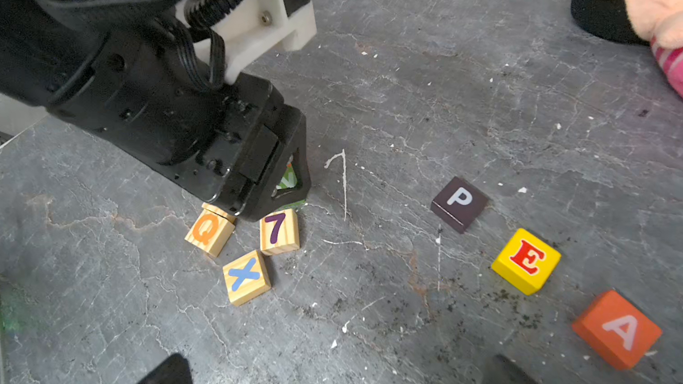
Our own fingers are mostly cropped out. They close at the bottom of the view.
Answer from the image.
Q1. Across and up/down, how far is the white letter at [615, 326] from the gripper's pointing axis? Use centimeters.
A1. You'd move 16.1 centimeters to the right and 5.8 centimeters down.

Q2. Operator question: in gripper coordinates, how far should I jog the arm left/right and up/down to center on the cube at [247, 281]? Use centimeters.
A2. In the end effector's frame, pointing the fingers straight at the cube at [247, 281] calls for a shift of 7.4 centimeters to the left and 7.3 centimeters down.

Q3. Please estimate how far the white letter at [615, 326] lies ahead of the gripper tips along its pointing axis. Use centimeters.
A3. About 6.7 centimeters.

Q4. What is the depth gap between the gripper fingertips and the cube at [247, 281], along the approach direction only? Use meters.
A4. About 0.119 meters, forward only.

